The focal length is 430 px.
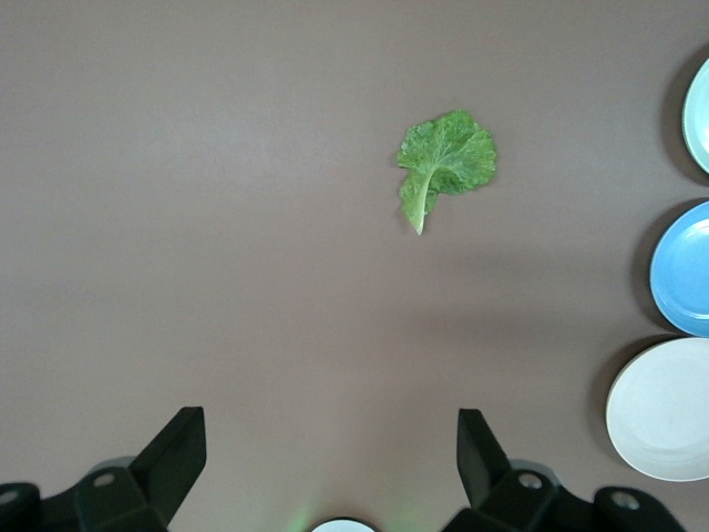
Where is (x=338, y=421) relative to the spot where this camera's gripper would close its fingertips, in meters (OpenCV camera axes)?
(-0.021, 0.176, 0.512)

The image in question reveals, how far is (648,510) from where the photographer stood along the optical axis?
9.2 cm

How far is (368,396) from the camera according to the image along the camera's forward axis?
2.186ft

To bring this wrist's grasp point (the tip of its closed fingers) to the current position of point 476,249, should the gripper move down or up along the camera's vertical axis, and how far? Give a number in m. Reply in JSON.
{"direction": "up", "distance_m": 0.092}

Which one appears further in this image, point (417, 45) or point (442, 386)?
point (442, 386)

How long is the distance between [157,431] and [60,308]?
0.248 meters

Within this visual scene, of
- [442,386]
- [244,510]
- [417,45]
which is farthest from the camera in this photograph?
[244,510]

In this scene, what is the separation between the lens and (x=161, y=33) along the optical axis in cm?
58.7

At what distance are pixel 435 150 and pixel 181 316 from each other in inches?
17.77

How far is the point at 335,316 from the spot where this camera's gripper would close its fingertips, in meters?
0.483

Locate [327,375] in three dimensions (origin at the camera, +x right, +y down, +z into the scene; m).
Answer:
(-0.047, 0.161, 0.663)

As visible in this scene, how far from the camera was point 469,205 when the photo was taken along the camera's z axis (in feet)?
1.993

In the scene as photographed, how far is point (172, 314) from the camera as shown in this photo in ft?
2.160

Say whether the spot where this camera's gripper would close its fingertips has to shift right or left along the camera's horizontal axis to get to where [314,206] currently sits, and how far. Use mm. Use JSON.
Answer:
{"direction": "left", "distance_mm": 53}

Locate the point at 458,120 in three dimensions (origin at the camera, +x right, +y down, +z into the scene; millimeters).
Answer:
(135, -203, 578)

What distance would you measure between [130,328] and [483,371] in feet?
1.805

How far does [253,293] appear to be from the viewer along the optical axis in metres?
0.646

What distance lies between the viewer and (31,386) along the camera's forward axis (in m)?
0.692

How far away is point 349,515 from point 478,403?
28.6cm

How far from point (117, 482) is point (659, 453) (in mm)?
781

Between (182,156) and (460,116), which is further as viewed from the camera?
(182,156)

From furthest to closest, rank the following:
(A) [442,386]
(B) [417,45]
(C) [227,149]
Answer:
(A) [442,386] > (C) [227,149] > (B) [417,45]

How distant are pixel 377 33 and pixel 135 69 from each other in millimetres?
340

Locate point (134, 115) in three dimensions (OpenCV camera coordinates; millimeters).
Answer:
(-319, -221, 608)

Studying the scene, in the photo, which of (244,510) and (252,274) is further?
(244,510)

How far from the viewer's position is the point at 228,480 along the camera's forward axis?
70.5cm

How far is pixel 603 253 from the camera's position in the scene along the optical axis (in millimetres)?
610
